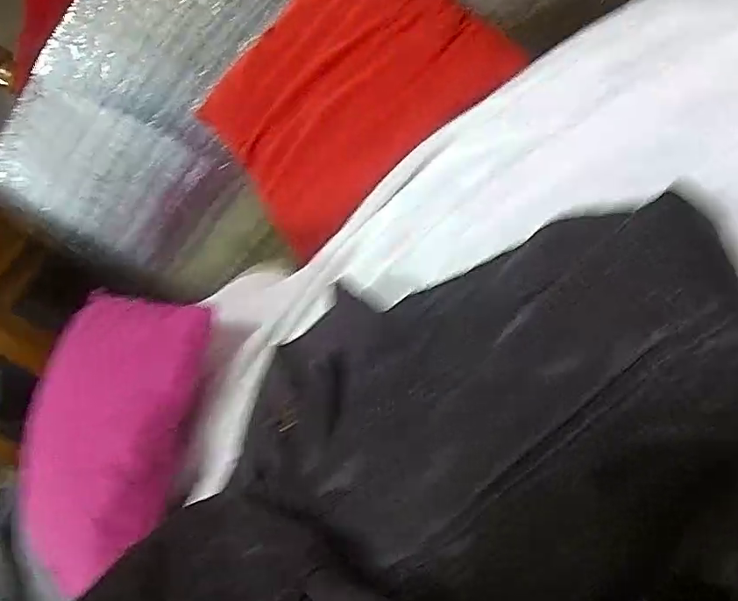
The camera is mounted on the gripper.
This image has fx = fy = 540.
Prompt: Give the depth of the spot at pixel (x=602, y=325) relative to the camera.
Response: Approximately 16.1 cm

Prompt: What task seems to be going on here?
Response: Handling or sorting clothes or fabric

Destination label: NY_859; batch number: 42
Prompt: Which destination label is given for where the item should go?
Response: The destination label is NY_859.

Prompt: How far do you reckon the spot at pixel (x=529, y=120) is from the crinkled silver foil-like panel @ (x=180, y=101)?
Response: Approximately 66.7 cm

Prompt: Which would the camera see as farther away: the spot at pixel (x=689, y=471) or the crinkled silver foil-like panel @ (x=180, y=101)?
Response: The crinkled silver foil-like panel @ (x=180, y=101)

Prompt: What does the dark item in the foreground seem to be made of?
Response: Woven fabric

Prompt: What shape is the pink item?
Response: Roughly rectangular, with rounded edges

